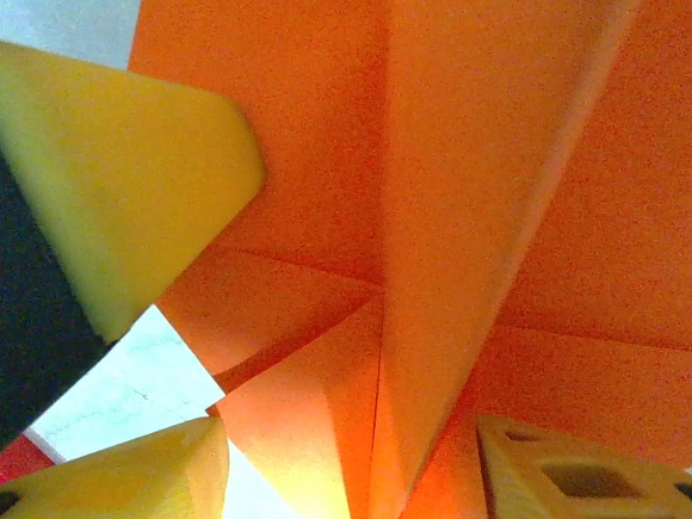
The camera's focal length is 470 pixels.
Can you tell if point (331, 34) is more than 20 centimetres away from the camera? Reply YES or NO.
NO
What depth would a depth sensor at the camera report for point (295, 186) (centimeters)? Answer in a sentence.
Its depth is about 10.2 centimetres.
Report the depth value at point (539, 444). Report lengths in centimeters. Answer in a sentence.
That's 7.5 centimetres.
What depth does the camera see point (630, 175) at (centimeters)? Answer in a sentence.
That's 8.2 centimetres.
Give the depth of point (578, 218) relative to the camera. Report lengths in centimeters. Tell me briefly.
About 8.6 centimetres.
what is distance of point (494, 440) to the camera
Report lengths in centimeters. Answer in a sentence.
That's 7.6 centimetres.
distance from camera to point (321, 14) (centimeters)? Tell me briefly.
Close to 9.2 centimetres.
